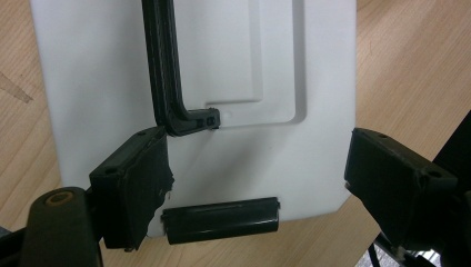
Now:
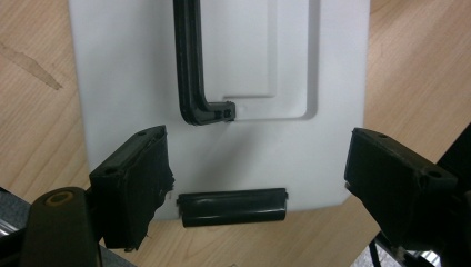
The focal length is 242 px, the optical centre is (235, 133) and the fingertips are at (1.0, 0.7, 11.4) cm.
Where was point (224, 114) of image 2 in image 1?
[207, 122]
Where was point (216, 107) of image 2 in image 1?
[197, 115]
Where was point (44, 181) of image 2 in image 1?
[17, 202]
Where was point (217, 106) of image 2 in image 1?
[198, 113]
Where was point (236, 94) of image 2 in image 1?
[219, 99]
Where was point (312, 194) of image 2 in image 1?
[305, 202]
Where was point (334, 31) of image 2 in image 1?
[321, 30]
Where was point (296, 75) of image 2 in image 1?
[282, 77]
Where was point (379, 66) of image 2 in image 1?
[369, 64]
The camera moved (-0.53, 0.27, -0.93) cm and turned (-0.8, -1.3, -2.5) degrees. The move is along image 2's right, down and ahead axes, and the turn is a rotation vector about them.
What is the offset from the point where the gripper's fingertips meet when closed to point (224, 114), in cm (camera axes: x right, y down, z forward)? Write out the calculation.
Match in image 1: (207, 122)
Lens distortion: small
Corrected for the turn = (207, 122) rotated by (0.8, 1.3, 2.5) degrees = (213, 118)
Disparity in x = 213 - 224 = -11 px
Pixels from centre = 213 - 235 = -22 px
Depth = (focal length * move right - pixels from centre * move ahead) / disparity = (242 * (-0.53) - (-22) * (-0.93)) / (-11) = (-128.26 - 20.46) / (-11) = -148.72 / (-11) = 13.5 cm
Right of the camera = (x - centre x) * depth / focal length = (224 - 235) * 13.5 / 242 = -0.6 cm
Down from the camera = (y - centre y) * depth / focal length = (114 - 133) * 13.5 / 242 = -1.1 cm
Offset = (right, down, depth) - fingertips = (-0.6, -1.1, 13.5) - (1.0, 0.7, 11.4) = (-1.6, -1.8, 2.1) cm
Between the fingers? no
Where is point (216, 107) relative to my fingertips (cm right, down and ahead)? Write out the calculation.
Match in image 1: (197, 115)
Lens distortion: small, but there's too little parallax to triangulate reliably
Depth ≈ 12.5 cm
Right of the camera = (x - centre x) * depth / focal length = (216 - 235) * 12.5 / 242 = -1.0 cm
Down from the camera = (y - centre y) * depth / focal length = (107 - 133) * 12.5 / 242 = -1.3 cm
Offset = (right, down, depth) - fingertips = (-1.0, -1.3, 12.5) - (1.0, 0.7, 11.4) = (-2.0, -2.0, 1.1) cm
Between the fingers? no
